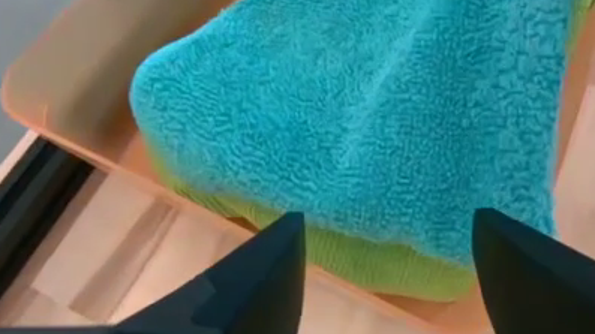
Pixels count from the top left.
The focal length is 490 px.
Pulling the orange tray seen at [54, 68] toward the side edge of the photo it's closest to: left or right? left
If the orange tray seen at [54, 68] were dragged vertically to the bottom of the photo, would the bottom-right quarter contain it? no
